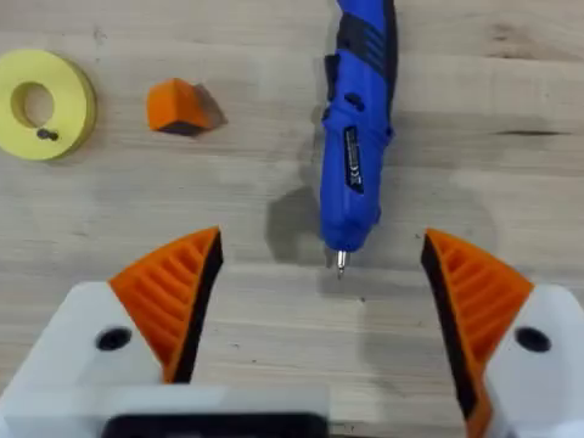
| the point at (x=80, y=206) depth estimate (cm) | 39 |
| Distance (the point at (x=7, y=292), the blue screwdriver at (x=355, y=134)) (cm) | 34 |
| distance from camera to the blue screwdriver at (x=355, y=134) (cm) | 33 |
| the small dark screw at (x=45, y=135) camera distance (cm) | 36 |
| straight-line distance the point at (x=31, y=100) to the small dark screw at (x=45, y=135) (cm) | 4 |
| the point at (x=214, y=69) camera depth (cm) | 37 |
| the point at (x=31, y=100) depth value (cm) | 38 |
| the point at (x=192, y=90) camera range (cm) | 36 |
